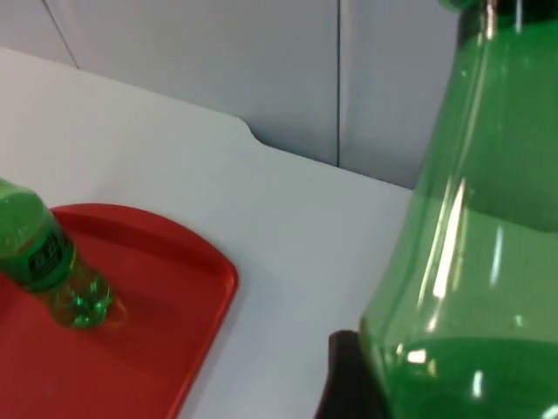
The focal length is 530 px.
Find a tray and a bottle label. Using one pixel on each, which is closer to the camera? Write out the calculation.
Tray: at (132, 367), depth ~ 51.7 cm
Bottle label: at (44, 262), depth ~ 44.1 cm
Depths: 44.1 < 51.7
Closer: bottle label
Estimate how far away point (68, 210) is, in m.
0.604
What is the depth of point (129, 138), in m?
0.687
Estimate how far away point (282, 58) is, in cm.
56.2
